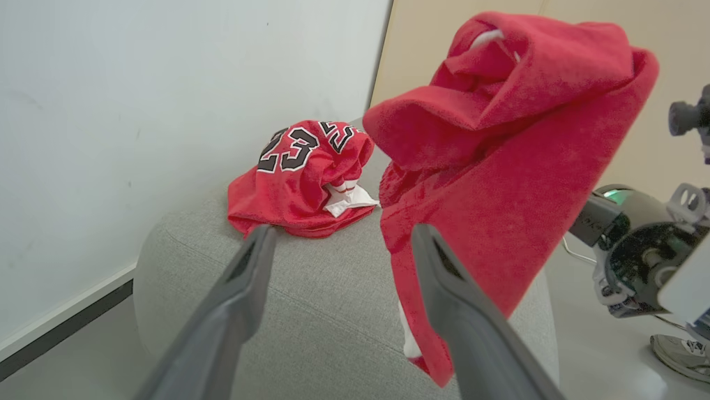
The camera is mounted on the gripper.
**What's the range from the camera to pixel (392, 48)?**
about 157.7cm

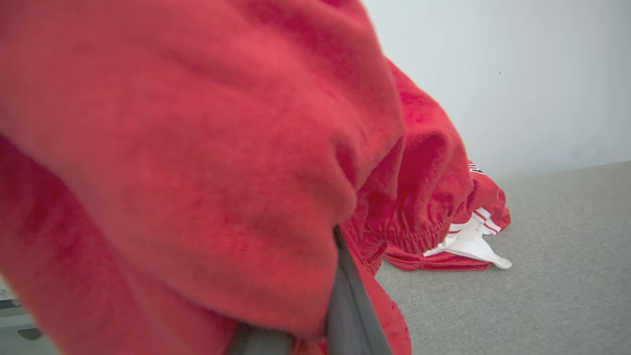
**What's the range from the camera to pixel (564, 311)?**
about 21.4cm

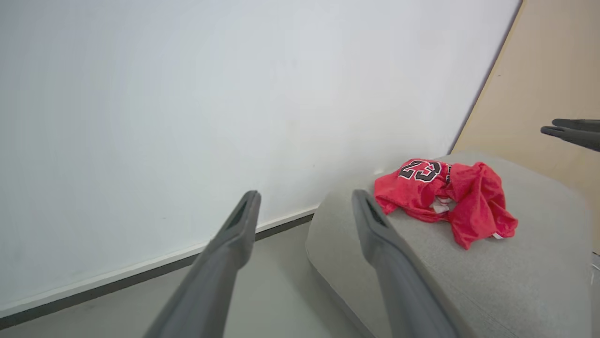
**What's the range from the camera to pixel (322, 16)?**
about 56.6cm

